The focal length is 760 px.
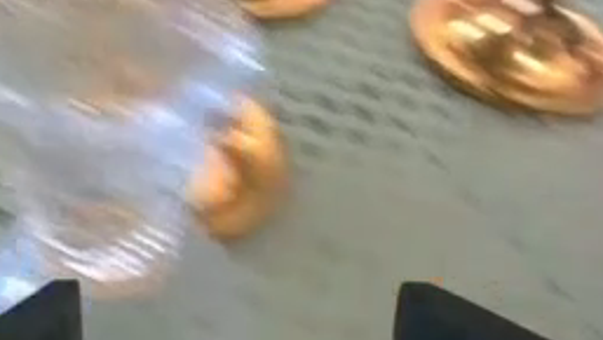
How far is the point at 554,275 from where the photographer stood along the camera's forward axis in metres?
0.20

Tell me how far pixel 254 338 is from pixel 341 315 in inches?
0.87

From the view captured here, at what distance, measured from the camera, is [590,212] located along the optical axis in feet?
0.73

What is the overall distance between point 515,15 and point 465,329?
19.0 centimetres

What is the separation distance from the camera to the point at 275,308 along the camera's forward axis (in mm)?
179

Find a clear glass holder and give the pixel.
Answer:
(109, 162)

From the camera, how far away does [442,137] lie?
234 mm

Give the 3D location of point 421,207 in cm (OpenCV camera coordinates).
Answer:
(3.1, 1.0, 21.2)

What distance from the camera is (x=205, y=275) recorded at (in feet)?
0.59

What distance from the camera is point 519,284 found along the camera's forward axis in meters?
0.20

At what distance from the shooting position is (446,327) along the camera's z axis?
9.4cm

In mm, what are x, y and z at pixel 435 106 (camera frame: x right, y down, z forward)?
(39, -19, 243)

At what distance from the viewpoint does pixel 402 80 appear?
249 mm

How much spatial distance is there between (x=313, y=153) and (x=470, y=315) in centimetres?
12.5
